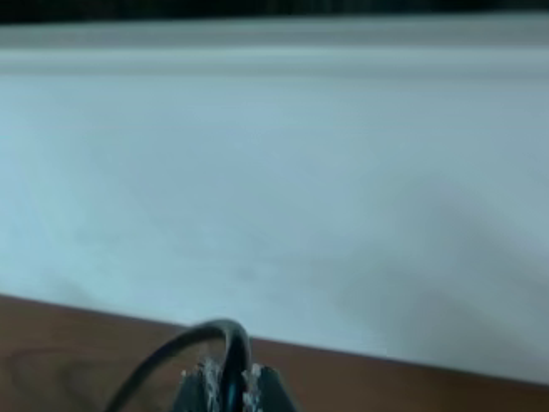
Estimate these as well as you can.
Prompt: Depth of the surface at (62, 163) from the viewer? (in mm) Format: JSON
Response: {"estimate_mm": 547}

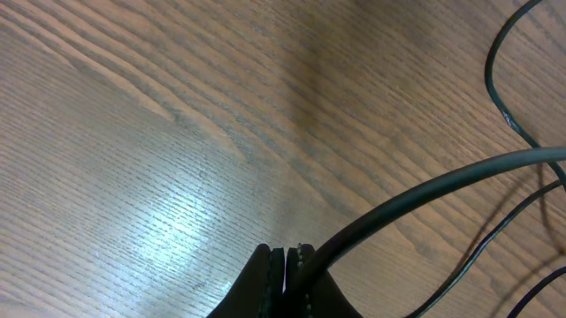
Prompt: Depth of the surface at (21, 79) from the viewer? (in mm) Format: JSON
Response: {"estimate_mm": 198}

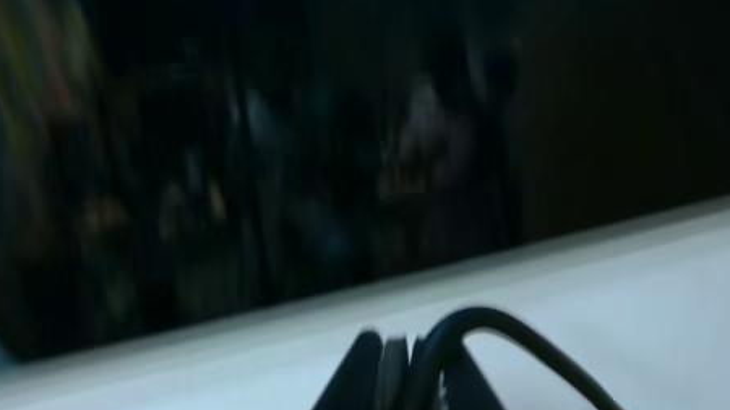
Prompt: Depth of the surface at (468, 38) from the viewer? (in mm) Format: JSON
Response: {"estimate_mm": 1475}

